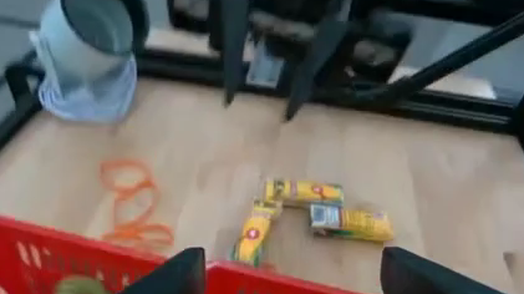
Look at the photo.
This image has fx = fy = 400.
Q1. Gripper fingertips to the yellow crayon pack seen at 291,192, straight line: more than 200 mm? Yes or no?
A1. Yes

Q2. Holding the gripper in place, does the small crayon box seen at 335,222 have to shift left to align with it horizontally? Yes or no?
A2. Yes

